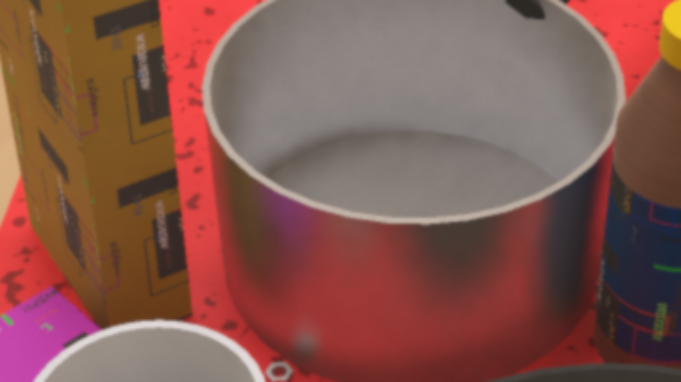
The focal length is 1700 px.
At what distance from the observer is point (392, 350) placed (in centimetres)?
67.0

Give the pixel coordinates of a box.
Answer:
[83,72]

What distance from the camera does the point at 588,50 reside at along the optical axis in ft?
2.346

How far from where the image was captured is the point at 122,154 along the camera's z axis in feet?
2.131

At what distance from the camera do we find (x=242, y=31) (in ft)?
2.359

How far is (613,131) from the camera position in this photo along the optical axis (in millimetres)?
660

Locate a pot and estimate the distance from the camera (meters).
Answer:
[429,140], 0.800 meters

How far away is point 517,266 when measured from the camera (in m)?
0.650

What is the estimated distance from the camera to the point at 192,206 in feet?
2.541
